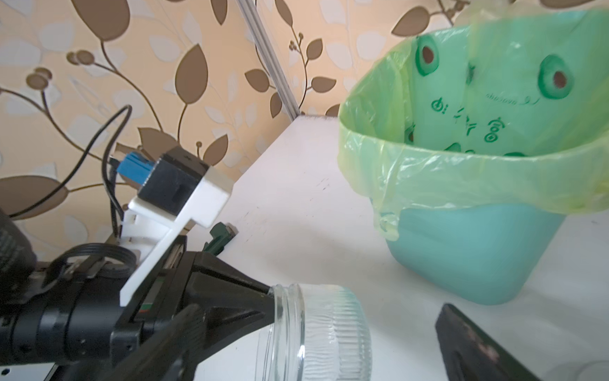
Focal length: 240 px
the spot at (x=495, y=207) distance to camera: 17 centimeters.
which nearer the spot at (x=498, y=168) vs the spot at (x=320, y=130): The spot at (x=498, y=168).
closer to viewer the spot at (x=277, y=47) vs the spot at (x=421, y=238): The spot at (x=421, y=238).
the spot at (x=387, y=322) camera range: 34 centimeters.
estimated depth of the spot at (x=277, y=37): 74 centimeters.
